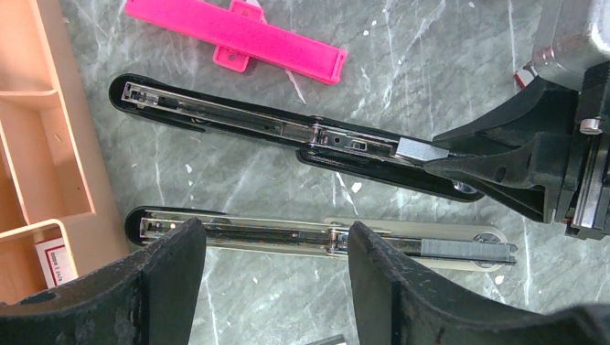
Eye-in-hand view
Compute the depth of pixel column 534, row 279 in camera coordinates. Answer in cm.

32.9 cm

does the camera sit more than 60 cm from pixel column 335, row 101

no

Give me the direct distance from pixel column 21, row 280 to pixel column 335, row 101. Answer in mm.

253 mm

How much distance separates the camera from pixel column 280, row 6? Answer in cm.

30.6 cm

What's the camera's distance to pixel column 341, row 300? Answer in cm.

30.6 cm

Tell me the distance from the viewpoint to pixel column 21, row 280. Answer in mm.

250 mm

